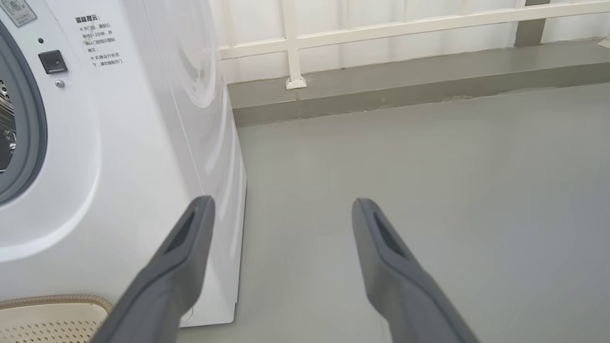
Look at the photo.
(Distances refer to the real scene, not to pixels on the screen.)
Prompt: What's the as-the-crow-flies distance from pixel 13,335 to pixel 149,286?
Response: 62.8 cm

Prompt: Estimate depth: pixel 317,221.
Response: 75.0 cm

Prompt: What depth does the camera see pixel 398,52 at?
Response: 126.7 cm

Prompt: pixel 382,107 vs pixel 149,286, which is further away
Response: Pixel 382,107

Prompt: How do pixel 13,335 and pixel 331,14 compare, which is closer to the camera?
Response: Pixel 13,335

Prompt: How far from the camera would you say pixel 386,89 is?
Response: 113.0 cm

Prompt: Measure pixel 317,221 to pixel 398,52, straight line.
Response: 80.2 cm

